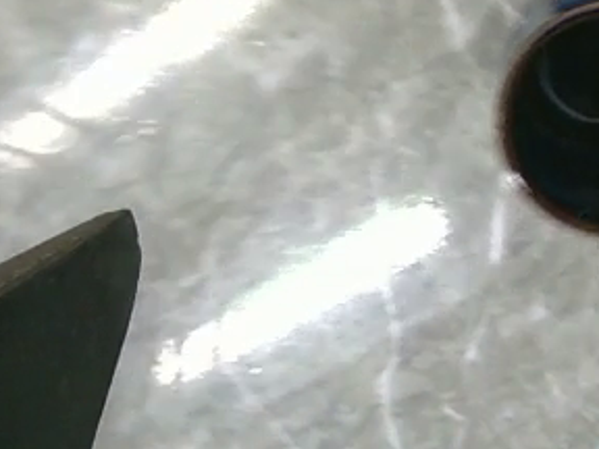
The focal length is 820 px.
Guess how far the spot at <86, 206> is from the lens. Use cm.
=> 34.4 cm
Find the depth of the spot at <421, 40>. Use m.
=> 0.282 m
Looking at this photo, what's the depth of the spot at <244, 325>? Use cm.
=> 34.6 cm
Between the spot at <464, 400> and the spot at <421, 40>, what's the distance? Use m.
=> 0.146 m
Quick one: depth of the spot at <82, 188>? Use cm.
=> 34.1 cm
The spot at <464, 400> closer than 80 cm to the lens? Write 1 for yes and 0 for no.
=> 1
